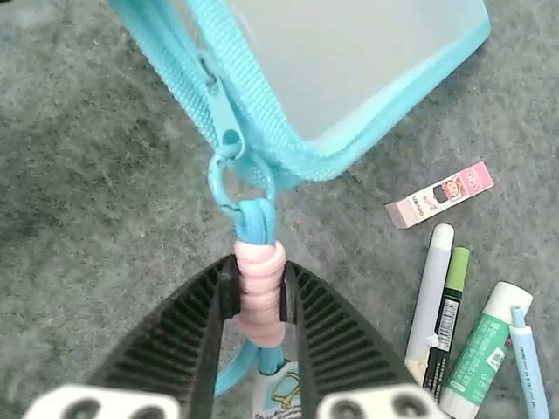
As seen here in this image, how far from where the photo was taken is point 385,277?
0.225m

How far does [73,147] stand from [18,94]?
0.037 m

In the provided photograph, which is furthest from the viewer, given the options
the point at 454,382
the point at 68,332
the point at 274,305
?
the point at 454,382

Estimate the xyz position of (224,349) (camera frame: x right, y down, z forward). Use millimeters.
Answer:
(-33, 73, 206)

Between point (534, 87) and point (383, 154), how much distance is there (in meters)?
0.118

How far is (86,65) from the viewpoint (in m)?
0.204

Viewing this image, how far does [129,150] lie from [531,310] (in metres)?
0.252

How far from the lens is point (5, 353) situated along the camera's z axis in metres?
0.189

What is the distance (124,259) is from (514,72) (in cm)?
26.0

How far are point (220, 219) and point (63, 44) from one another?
4.73 inches

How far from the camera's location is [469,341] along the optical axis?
22.5 centimetres

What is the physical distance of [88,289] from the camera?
0.647 ft

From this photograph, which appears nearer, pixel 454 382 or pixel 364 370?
pixel 364 370

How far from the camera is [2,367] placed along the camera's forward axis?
18.8 cm

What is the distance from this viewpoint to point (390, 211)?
22.5 cm

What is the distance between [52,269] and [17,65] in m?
0.104

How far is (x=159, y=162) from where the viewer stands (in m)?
0.207

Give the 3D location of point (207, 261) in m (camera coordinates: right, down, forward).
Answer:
(-0.042, 0.027, 0.208)

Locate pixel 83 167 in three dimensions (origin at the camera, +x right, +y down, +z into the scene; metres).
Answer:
(-0.104, -0.022, 0.200)

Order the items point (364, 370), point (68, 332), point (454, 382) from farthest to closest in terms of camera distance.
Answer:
point (454, 382)
point (68, 332)
point (364, 370)

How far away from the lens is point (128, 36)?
0.683 ft

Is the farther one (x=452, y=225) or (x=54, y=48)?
(x=452, y=225)

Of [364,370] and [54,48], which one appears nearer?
[364,370]
